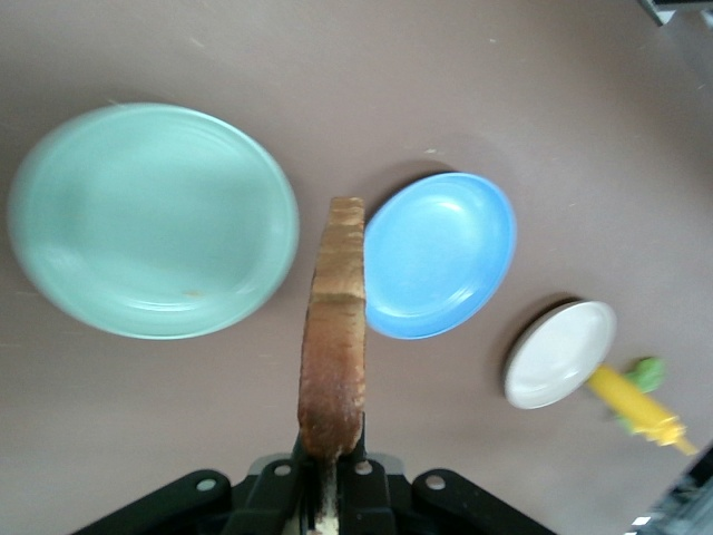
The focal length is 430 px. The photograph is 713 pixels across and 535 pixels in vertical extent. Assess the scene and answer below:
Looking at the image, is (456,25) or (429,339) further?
(429,339)

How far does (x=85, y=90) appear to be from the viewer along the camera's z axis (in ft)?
0.98

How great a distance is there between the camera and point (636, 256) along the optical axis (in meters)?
0.65

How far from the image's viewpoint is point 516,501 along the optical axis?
890 millimetres

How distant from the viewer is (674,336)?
2.683 feet

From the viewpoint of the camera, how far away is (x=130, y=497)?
484mm

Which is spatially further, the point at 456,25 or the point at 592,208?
the point at 592,208

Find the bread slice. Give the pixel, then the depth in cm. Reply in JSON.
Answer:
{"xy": [334, 323], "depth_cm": 12.3}

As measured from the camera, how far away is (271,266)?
40.3 cm

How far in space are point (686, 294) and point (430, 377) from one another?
524mm

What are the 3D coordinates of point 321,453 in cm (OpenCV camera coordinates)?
(-1.1, 5.0, 11.8)

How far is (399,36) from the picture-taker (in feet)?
1.20

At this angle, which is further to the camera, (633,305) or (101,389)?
(633,305)

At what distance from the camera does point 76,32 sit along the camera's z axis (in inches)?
11.16

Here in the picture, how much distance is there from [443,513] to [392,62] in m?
0.36

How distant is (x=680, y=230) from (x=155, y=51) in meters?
0.74

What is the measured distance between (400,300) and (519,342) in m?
0.24

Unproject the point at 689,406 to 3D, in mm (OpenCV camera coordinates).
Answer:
(783, 319, 1019)
